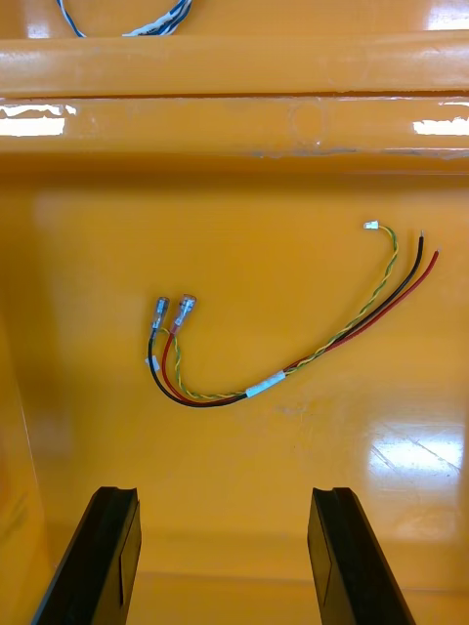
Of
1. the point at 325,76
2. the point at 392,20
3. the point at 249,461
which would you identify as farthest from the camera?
the point at 249,461

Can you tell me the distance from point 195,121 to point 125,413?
0.169m

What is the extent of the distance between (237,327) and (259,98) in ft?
0.386

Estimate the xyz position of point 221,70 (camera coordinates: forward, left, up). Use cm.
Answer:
(11.1, 0.1, 7.0)

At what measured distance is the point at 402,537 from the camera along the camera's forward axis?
0.247m

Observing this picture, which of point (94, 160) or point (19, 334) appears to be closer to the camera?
point (94, 160)

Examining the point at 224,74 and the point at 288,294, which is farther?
the point at 288,294

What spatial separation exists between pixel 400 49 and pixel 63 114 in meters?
0.100

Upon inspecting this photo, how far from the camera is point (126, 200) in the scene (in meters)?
0.188

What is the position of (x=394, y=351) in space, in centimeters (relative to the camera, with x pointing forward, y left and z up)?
(20.6, -9.0, -2.1)

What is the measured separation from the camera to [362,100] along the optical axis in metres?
0.112

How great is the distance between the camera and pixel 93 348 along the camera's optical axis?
21.5cm

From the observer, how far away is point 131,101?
0.378ft

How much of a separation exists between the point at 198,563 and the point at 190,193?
0.243 metres

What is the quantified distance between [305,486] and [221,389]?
85 millimetres

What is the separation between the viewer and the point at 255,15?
0.160m

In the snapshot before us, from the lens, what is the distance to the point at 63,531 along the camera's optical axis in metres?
0.260

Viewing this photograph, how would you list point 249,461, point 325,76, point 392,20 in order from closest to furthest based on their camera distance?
point 325,76 → point 392,20 → point 249,461

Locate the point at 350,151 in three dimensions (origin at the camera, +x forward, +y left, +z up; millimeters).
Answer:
(117, -38, 49)

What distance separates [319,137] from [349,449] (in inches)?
7.12

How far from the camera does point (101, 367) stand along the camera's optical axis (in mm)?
219

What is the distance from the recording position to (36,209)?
0.628 ft

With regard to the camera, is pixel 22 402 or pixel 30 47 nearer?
pixel 30 47
